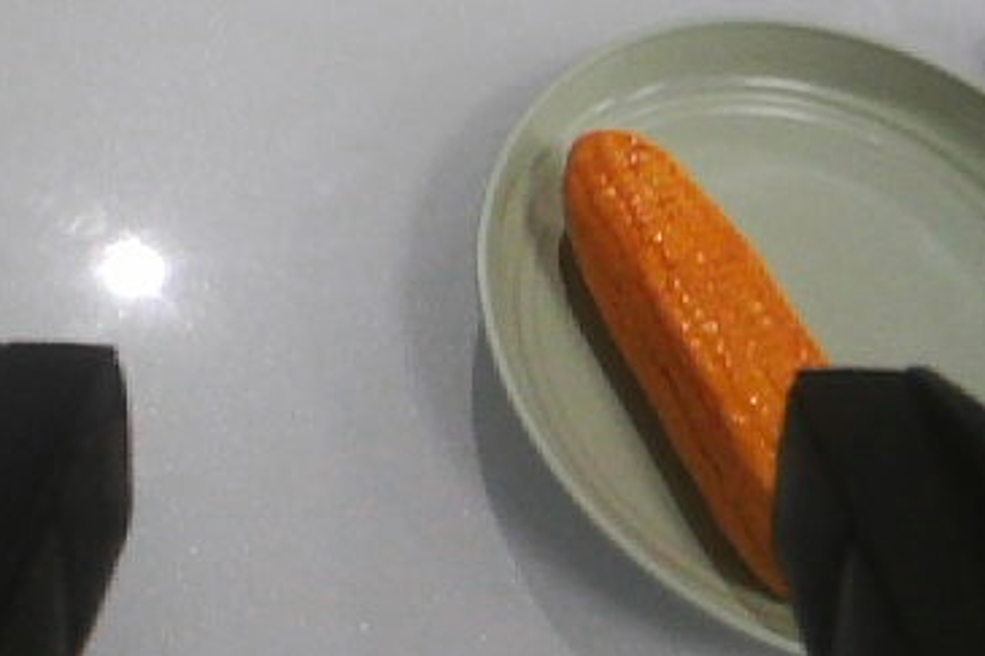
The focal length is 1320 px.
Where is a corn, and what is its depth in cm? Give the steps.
Location: (681, 306)
Edge pixels: (623, 400), (793, 306)
Span in the image = √((793 − 623)² + (400 − 306)²) = 194 px
Real span ≈ 5.2 cm
Distance from the camera = focal length × real span ÷ span in the image = 1320 × 5.2 ÷ 194 = 35.4 cm
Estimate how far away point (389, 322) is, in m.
0.36
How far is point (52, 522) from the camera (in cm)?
8.9
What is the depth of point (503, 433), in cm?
34.6
